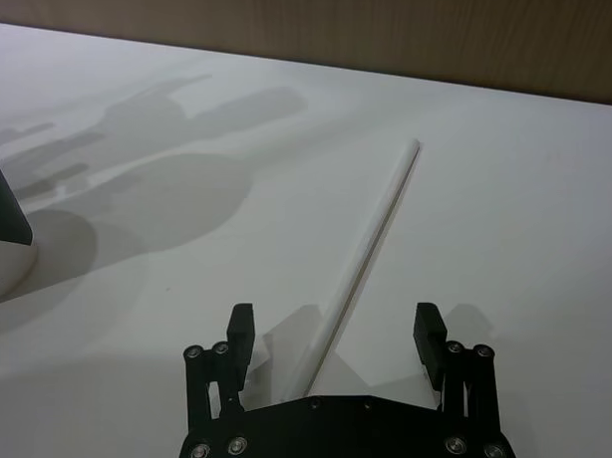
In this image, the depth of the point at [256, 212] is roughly 0.249 metres.
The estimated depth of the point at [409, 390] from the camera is 0.168 metres.
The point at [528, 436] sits 0.153 metres from the camera.
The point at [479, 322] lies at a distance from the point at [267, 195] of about 0.147 metres.
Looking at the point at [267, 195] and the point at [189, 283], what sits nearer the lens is the point at [189, 283].
